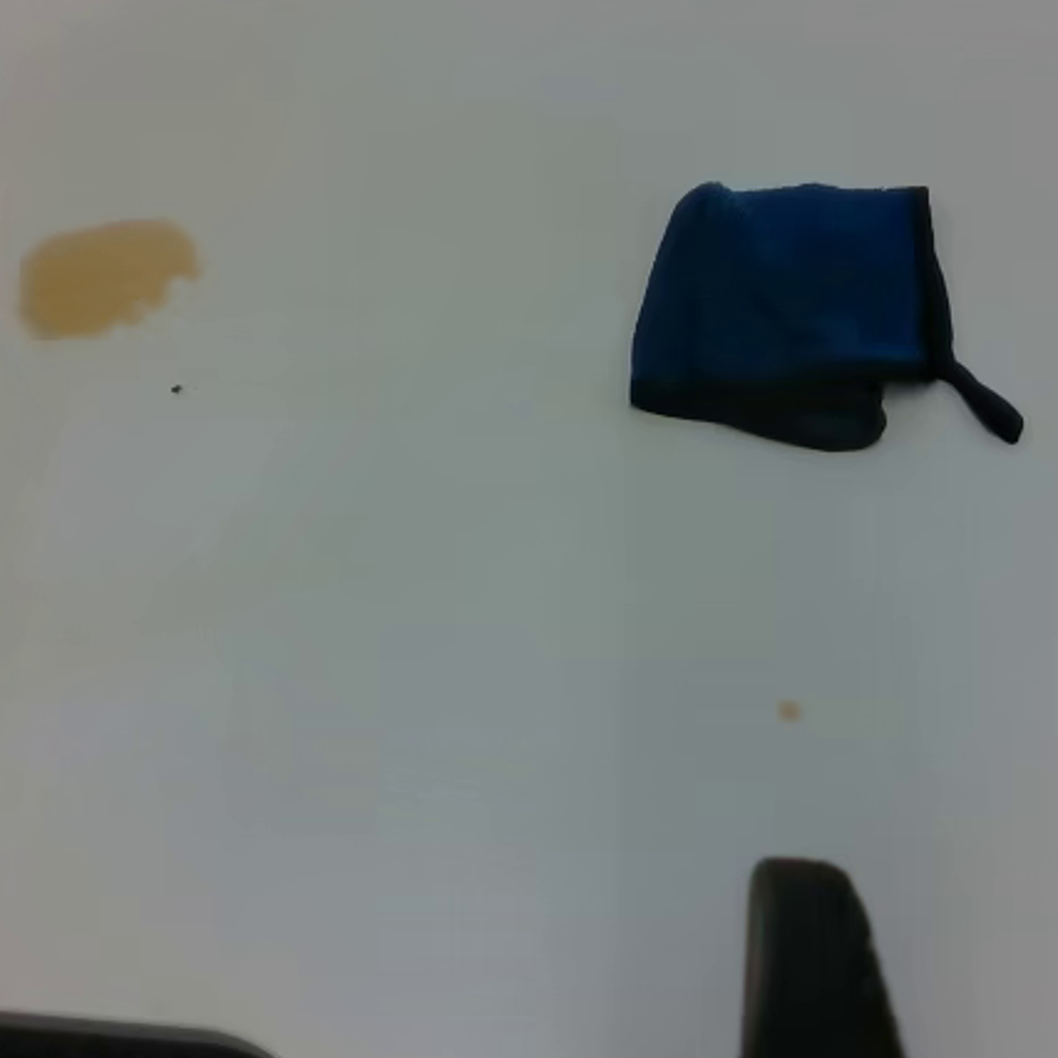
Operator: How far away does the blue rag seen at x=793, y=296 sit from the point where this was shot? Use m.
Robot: Estimated at 0.604 metres.
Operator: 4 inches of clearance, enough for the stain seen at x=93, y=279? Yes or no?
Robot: Yes
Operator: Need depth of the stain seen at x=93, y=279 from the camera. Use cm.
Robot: Approximately 62.3 centimetres.
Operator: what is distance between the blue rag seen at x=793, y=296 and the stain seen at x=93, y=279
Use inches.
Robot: Somewhere around 11.2 inches.
